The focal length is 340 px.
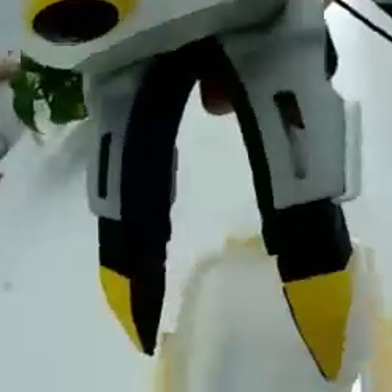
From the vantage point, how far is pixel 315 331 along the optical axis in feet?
0.319

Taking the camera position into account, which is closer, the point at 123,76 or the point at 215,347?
the point at 123,76

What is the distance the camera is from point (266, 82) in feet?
0.310

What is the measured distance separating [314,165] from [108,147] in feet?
0.276

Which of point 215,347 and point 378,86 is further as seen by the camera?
point 378,86

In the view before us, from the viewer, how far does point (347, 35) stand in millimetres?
634

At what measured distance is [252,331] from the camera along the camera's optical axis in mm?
226

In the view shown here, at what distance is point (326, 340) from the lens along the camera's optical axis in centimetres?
9.7

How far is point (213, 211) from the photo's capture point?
13.45 inches

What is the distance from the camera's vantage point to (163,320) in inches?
10.62

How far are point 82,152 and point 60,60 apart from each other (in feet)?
1.858

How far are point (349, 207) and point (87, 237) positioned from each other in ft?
1.007

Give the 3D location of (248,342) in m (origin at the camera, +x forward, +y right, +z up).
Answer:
(0.221, 0.034, -0.103)

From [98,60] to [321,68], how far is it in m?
0.073

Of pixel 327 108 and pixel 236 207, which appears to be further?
pixel 236 207

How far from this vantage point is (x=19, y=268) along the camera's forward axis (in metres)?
0.445

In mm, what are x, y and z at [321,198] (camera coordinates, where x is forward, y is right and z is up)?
(92, 36, 0)
